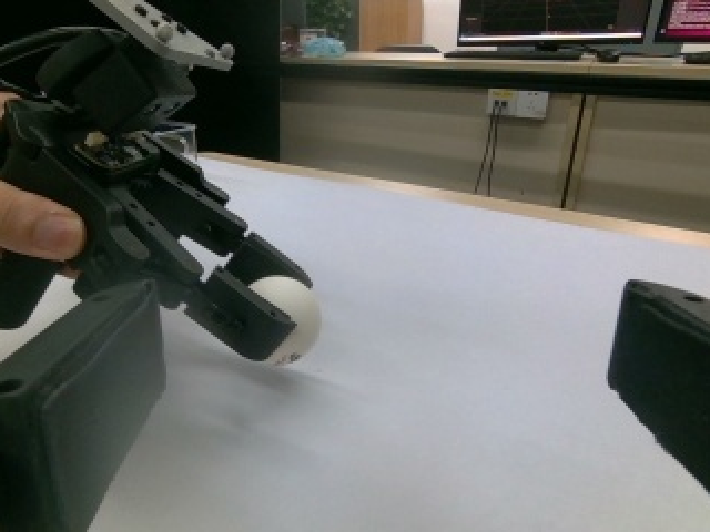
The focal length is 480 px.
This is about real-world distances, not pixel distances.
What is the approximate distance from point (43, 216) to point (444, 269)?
26.6 centimetres

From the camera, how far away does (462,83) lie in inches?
59.91

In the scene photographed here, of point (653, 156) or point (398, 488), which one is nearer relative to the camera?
point (398, 488)

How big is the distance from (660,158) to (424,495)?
4.899 feet

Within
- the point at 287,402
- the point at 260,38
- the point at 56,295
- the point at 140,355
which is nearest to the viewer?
the point at 140,355

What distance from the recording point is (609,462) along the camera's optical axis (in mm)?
202

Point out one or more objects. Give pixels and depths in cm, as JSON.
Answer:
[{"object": "sheet", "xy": [493, 333], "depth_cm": 28.6}]

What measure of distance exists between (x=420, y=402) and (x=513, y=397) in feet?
0.151

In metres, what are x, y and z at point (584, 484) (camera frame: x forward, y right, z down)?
(0.192, 0.091, 0.087)

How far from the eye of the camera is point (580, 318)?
0.986 feet

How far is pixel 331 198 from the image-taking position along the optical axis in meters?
0.503

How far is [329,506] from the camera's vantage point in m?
0.182

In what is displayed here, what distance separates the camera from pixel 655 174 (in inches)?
54.62

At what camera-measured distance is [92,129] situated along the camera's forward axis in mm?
185

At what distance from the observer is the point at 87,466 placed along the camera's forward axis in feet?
0.203

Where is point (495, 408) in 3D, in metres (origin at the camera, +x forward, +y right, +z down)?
(0.230, 0.066, 0.068)

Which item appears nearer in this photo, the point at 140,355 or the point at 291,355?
the point at 140,355

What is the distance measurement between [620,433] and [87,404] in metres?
0.224
